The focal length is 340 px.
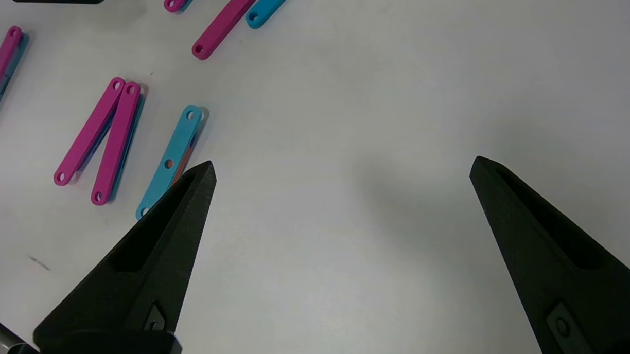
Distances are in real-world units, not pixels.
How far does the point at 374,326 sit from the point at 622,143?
0.216 metres

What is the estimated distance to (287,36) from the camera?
0.318m

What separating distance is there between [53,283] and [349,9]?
1.304 feet

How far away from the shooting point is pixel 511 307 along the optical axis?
0.225 metres

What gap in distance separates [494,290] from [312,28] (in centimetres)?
26.5

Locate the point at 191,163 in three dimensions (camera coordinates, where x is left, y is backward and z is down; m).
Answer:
(0.117, -0.319, -0.012)

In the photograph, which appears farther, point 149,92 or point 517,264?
point 149,92

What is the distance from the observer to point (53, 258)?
1.132ft

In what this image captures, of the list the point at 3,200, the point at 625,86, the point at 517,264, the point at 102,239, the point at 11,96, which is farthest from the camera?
the point at 11,96

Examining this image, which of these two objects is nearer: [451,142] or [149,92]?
[451,142]

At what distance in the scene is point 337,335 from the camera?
0.252 meters

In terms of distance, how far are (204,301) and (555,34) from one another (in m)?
0.355

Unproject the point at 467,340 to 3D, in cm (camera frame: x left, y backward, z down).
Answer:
(-10.6, -22.8, 11.4)

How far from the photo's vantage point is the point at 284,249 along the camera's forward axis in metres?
0.277

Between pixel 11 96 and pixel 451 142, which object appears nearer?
pixel 451 142

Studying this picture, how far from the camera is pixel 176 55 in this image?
350 mm

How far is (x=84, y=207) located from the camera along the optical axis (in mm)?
346

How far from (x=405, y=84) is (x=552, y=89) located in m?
0.106

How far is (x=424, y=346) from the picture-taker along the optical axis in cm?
23.5

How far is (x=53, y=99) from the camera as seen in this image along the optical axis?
1.275 feet

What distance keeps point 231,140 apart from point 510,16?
0.255 m

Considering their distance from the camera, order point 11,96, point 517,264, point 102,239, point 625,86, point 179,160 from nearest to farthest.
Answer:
point 517,264 < point 625,86 < point 179,160 < point 102,239 < point 11,96

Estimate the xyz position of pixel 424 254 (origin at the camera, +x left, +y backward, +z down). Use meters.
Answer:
(-0.082, -0.247, 0.058)
